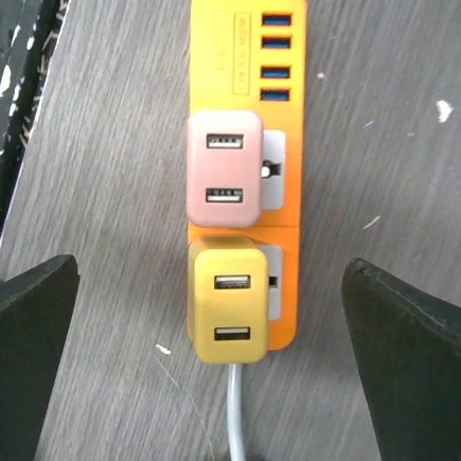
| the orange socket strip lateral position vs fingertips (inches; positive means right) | 0.7 |
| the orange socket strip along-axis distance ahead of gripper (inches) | 4.1 |
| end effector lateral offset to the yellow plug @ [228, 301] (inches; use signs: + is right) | 0.3 |
